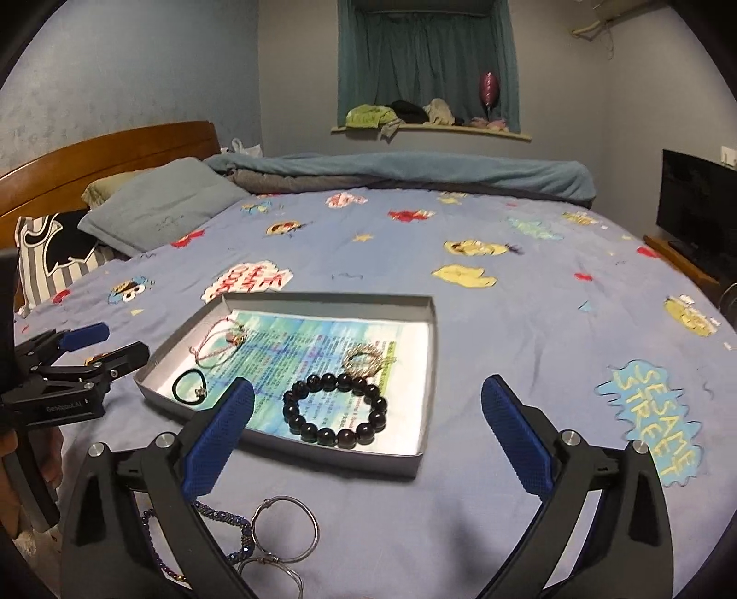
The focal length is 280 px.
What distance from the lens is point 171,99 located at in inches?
41.37

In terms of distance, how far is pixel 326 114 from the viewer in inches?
76.46

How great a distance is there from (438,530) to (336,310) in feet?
0.853

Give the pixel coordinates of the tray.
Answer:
(429, 369)

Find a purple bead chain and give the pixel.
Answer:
(220,514)

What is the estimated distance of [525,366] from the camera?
0.241 meters

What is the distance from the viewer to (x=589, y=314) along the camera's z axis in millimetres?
294

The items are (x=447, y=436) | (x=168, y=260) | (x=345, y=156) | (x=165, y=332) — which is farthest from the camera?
(x=345, y=156)

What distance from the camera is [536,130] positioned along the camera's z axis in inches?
63.80

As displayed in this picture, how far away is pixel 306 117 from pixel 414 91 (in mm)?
1084

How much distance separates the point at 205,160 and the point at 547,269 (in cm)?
160.5

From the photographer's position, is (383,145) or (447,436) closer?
(447,436)

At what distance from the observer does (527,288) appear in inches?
14.47

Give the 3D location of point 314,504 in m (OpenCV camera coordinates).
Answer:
(-0.034, 0.135, 0.152)

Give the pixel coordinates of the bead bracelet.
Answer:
(323,432)

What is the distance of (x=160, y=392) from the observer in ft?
0.792

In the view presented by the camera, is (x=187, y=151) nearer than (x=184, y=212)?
No

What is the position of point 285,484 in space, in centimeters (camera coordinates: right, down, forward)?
(-5.6, 13.0, 16.5)

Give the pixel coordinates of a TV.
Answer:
(695, 207)

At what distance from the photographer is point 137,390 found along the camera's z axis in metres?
0.245

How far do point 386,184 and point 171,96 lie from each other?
144.2 centimetres
